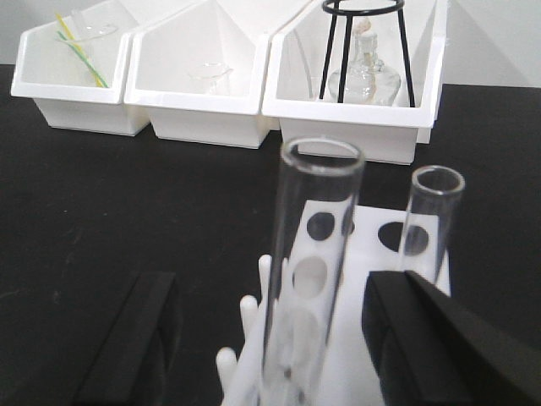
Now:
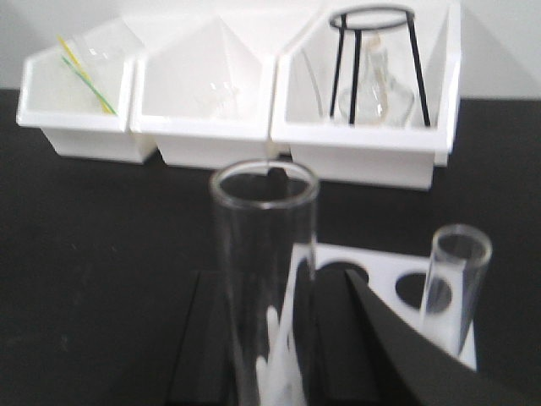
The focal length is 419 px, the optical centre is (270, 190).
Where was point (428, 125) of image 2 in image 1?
[412, 106]
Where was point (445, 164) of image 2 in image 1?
[427, 142]
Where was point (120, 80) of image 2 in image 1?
[114, 56]
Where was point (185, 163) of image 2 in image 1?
[177, 138]
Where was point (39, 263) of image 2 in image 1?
[32, 226]
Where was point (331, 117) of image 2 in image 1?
[321, 97]
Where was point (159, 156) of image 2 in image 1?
[151, 130]
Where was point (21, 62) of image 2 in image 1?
[14, 36]
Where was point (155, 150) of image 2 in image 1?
[148, 123]
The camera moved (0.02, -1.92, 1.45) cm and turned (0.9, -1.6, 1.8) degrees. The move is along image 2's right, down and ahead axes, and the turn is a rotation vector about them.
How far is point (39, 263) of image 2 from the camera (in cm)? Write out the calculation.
In image 1: (32, 226)
Lens distortion: small
Corrected for the turn = (32, 226) rotated by (-0.9, 1.6, -1.8) degrees = (48, 239)
Disparity in y = 239 − 263 = -24 px
Pixels from centre = 239 − 190 = 49 px
Depth = (focal length × move down − pixels from centre × move ahead) / disparity = (419 × (-1.92) − 49 × 1.45) / (-24) = (-804.48 − 71.05) / (-24) = -875.53 / (-24) = 36.5 cm
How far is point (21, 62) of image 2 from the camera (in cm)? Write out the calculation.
In image 1: (14, 36)
Lens distortion: small
Corrected for the turn = (14, 36) rotated by (-0.9, 1.6, -1.8) degrees = (27, 54)
Disparity in y = 54 − 62 = -8 px, too small to triangulate
Depth ≈ 75.7 cm
